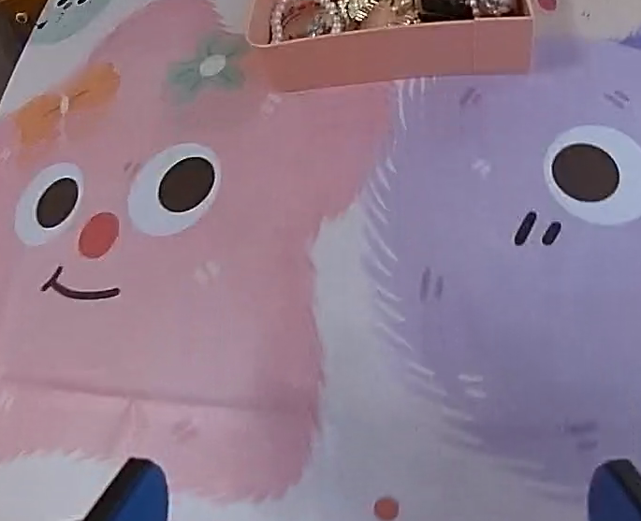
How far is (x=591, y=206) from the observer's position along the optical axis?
29.1 cm

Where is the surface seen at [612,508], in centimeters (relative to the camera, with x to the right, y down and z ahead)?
(5.5, 4.7, 9.1)

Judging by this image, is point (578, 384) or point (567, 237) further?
point (567, 237)

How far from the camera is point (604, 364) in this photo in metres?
0.256

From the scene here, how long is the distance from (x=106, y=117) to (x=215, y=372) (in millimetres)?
233

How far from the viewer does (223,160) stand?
0.366 m

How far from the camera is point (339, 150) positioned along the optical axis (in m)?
0.346

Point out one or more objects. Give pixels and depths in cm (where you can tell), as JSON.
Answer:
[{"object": "pearl bracelet", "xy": [294, 5]}, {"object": "pink tray", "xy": [393, 61], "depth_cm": 34.3}]

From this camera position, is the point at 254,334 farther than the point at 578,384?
Yes

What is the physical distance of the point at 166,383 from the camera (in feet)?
1.026

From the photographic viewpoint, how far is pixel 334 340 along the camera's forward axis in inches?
11.71

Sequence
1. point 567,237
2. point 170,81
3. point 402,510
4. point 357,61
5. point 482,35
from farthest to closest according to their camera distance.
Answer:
point 170,81
point 357,61
point 482,35
point 567,237
point 402,510

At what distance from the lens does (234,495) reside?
0.911 feet

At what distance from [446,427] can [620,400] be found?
89 millimetres

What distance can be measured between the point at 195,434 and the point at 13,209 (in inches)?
9.75

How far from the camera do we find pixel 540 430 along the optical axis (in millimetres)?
252

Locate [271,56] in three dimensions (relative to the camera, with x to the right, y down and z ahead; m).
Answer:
(-0.032, -0.128, 0.345)

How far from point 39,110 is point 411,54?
1.054 feet
